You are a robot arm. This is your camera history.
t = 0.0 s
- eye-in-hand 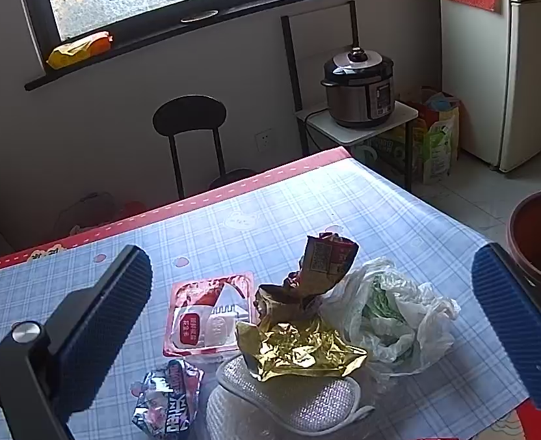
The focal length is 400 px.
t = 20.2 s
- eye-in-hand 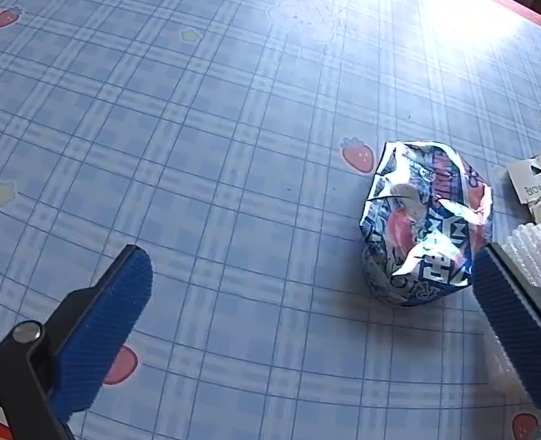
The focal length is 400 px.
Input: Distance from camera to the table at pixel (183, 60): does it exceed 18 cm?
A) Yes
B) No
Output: A
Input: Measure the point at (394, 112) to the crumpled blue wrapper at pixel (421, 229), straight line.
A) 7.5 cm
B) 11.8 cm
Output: B
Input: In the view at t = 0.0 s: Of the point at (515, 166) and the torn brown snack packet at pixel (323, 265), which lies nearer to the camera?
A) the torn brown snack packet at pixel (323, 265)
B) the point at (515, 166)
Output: A
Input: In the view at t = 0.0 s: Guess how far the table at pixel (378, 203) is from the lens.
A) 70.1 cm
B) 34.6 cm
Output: A
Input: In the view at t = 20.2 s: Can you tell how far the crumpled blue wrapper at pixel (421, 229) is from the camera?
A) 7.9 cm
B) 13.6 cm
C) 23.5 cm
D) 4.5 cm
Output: C
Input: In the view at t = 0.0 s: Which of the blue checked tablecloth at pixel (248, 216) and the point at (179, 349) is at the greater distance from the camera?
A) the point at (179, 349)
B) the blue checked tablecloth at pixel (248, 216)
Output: B
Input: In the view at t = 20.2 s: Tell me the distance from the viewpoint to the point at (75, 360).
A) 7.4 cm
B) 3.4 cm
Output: A
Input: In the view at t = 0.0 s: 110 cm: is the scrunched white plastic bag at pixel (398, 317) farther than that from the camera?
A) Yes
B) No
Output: B
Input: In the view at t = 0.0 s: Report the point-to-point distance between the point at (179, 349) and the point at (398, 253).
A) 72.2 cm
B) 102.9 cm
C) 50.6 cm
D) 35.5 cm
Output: D
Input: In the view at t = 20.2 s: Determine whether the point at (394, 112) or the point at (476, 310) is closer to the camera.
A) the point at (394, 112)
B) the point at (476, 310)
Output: B
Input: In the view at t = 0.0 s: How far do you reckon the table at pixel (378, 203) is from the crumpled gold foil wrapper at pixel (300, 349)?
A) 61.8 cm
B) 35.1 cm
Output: B
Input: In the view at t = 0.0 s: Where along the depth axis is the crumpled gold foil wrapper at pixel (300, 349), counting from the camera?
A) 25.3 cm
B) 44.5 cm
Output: B
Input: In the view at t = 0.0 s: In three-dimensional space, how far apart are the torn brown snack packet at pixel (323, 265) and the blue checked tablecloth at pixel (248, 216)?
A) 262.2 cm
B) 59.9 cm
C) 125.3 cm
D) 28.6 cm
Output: D
